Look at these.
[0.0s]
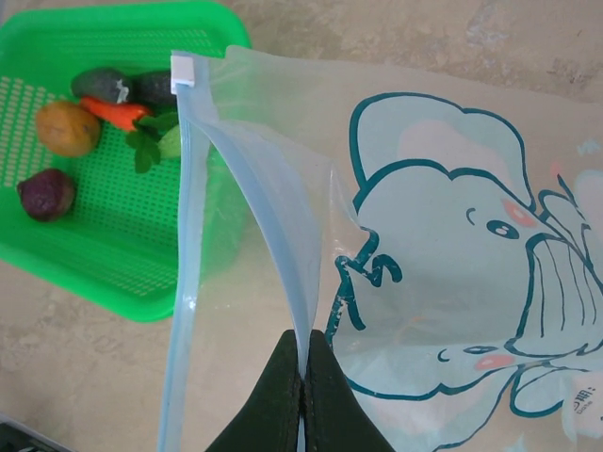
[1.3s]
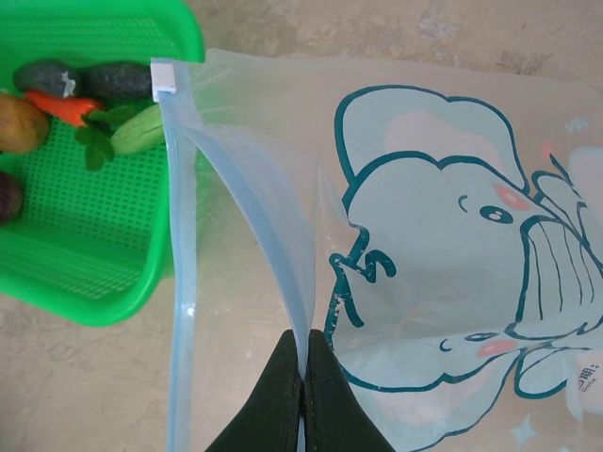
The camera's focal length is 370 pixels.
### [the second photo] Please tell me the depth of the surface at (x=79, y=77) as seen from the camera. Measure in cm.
approx. 37 cm

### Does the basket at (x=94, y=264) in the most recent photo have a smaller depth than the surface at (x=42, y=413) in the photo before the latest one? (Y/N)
Y

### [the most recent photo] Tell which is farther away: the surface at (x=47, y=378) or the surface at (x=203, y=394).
the surface at (x=47, y=378)

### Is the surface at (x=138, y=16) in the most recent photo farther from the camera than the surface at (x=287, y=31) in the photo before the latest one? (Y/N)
N

